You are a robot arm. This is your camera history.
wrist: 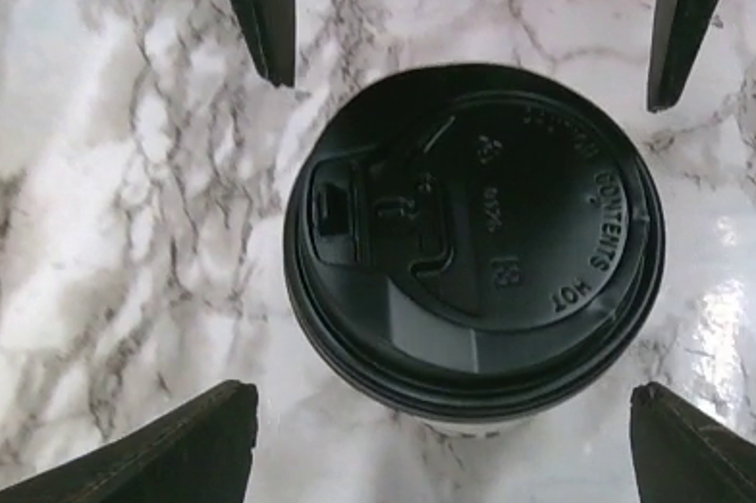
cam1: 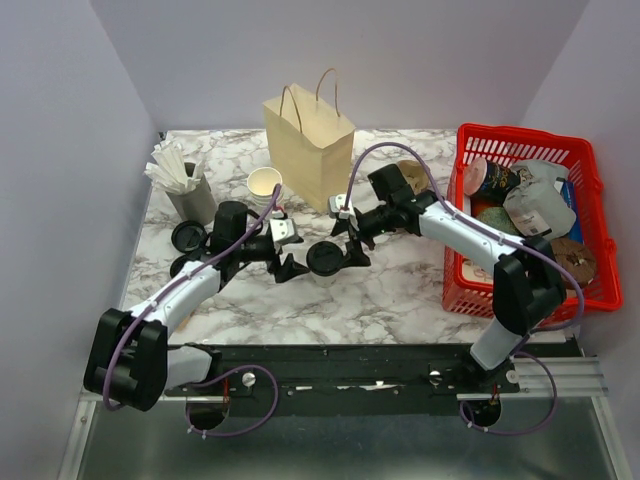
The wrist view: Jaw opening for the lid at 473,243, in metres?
Around 0.087m
